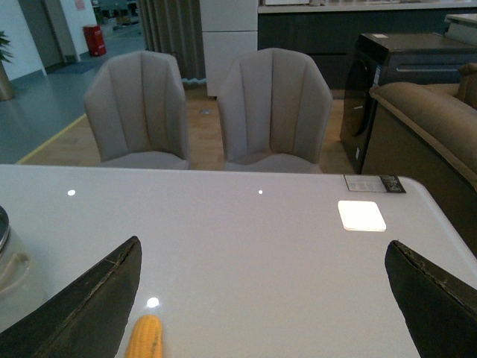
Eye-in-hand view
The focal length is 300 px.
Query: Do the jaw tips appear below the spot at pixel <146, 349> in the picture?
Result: Nope
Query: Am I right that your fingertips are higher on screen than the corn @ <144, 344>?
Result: Yep
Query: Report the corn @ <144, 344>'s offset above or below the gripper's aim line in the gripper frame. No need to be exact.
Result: 11 in down
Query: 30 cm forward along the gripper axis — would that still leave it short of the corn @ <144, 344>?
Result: Nope
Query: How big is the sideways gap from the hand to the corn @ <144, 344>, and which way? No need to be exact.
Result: 5 in left
